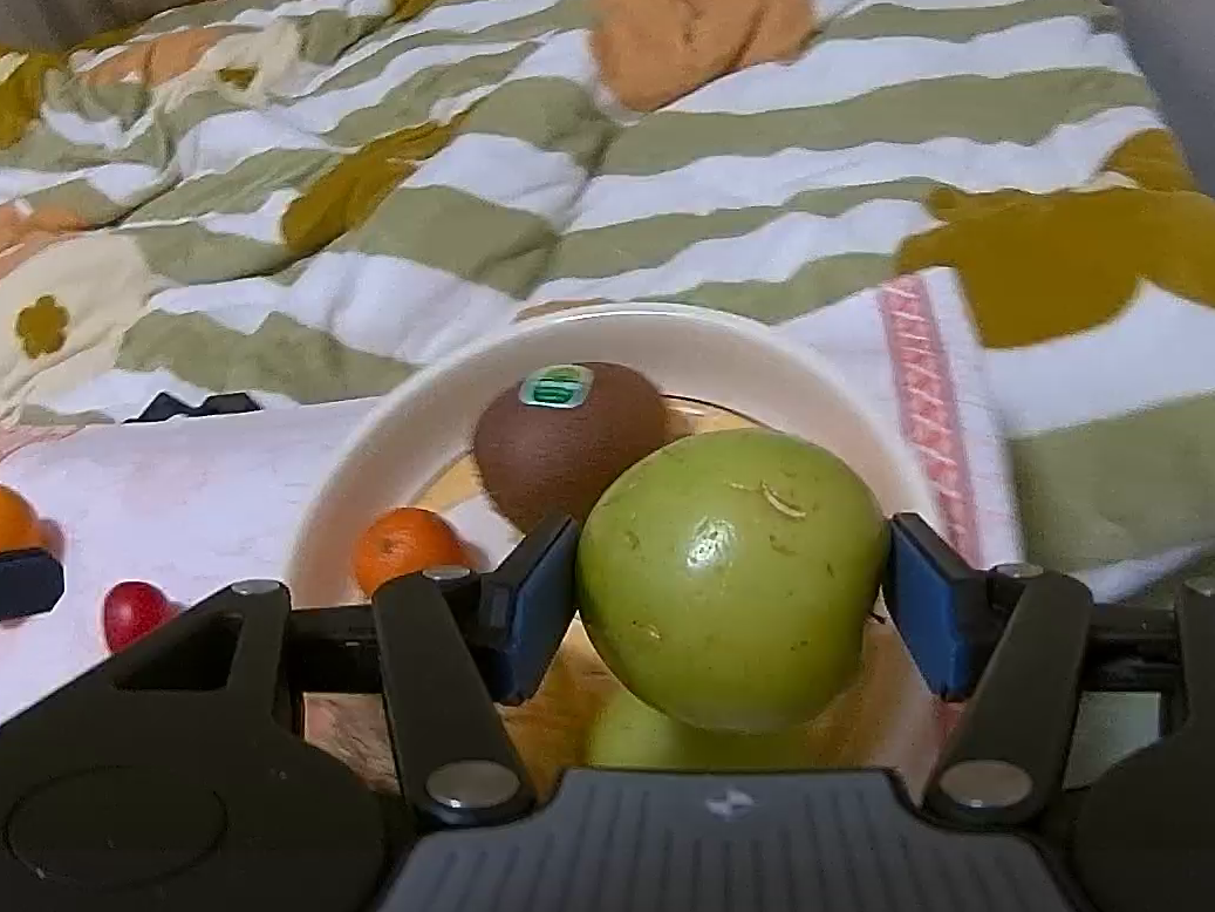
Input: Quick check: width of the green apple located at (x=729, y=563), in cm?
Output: Probably around 4.4 cm.
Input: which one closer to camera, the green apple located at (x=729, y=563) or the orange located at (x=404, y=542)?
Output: The green apple is closer.
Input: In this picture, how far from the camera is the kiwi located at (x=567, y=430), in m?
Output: Approximately 0.251 m.
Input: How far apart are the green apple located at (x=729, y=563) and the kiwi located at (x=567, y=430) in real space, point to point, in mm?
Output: Around 144 mm, point to point.
